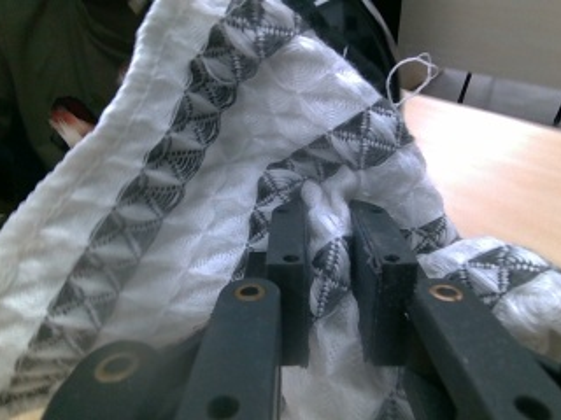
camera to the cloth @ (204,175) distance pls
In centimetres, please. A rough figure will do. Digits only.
11
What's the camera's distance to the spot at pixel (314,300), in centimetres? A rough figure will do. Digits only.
9
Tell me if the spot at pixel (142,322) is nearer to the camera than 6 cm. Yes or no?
No.
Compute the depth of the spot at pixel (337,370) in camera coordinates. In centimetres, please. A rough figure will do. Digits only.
9
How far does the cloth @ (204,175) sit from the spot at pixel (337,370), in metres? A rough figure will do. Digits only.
0.06
